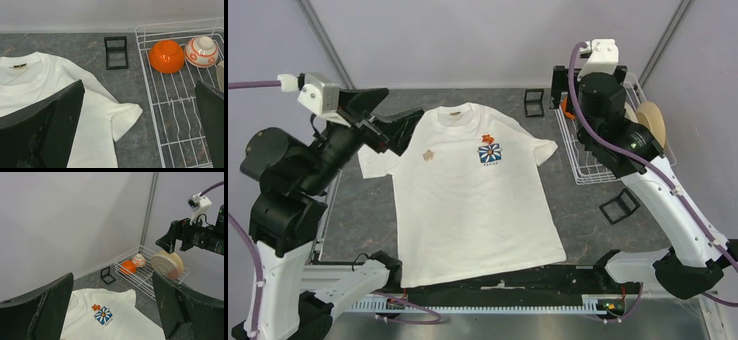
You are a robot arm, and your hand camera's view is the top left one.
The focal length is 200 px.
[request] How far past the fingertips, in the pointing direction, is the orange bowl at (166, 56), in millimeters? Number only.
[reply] 305
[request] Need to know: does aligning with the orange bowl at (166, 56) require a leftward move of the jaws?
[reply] no
